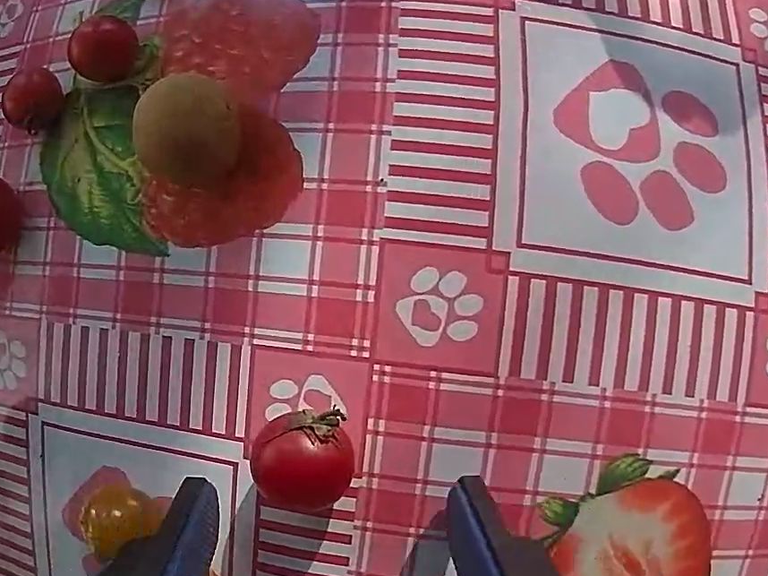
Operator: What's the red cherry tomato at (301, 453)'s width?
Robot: 0.023 m
